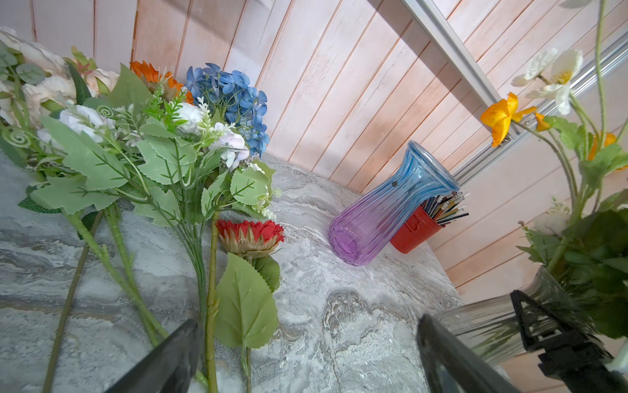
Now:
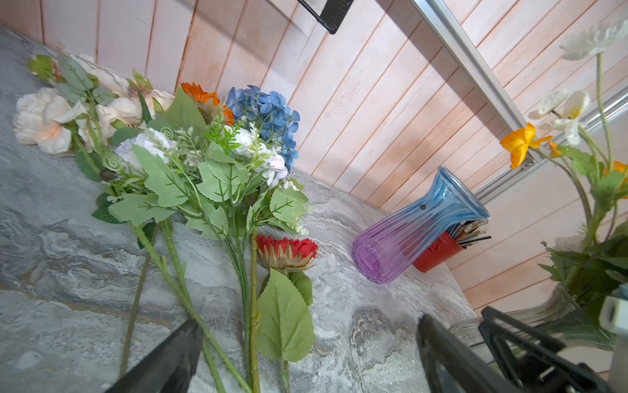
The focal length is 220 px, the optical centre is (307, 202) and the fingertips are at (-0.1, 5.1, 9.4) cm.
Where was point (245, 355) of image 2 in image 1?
[201, 344]
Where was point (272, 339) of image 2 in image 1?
[233, 326]
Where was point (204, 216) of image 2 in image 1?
[152, 200]
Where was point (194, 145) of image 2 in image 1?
[135, 124]
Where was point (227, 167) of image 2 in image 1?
[171, 145]
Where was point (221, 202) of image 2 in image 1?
[170, 185]
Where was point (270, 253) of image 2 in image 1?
[231, 238]
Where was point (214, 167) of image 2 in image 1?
[157, 146]
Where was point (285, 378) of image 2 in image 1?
[246, 365]
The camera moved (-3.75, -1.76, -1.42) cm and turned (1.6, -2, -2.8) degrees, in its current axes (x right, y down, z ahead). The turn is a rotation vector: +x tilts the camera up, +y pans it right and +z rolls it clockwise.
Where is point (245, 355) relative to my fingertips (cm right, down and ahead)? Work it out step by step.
Same point in image 1: (201, 344)
Lens distortion: small
Without the rotation = (201, 344) rotated by (-1.6, 2, 2.8) degrees = (202, 345)
Shift in x = 202 - 245 = -43 px
Pixels from centre = 202 - 307 = -105 px
Depth = (focal length * move right - pixels from centre * move ahead) / shift = (220 * (-3.75) - (-105) * (-1.42)) / (-43) = (-825 - 149.1) / (-43) = -974.1 / (-43) = 22.7 cm
Right of the camera: about -6.4 cm
Down from the camera: about 14.7 cm
Offset = (right, down, depth) - fingertips = (-6.4, 14.7, 22.7) - (-0.1, 5.1, 9.4) = (-6.3, 9.6, 13.3) cm
Would the fingertips close on that exact spot? no
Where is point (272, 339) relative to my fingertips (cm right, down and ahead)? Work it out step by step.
Same point in image 1: (233, 326)
Lens distortion: small
Without the rotation = (233, 326) rotated by (-1.6, 2, 2.8) degrees = (234, 329)
Shift in x = 234 - 272 = -38 px
Pixels from centre = 234 - 307 = -73 px
Depth = (focal length * move right - pixels from centre * move ahead) / shift = (220 * (-3.75) - (-73) * (-1.42)) / (-38) = (-825 - 103.66) / (-38) = -928.66 / (-38) = 24.4 cm
Right of the camera: about -3.9 cm
Down from the camera: about 14.1 cm
Offset = (right, down, depth) - fingertips = (-3.9, 14.1, 24.4) - (-0.1, 5.1, 9.4) = (-3.8, 9.0, 15.0) cm
Would the fingertips close on that exact spot? no
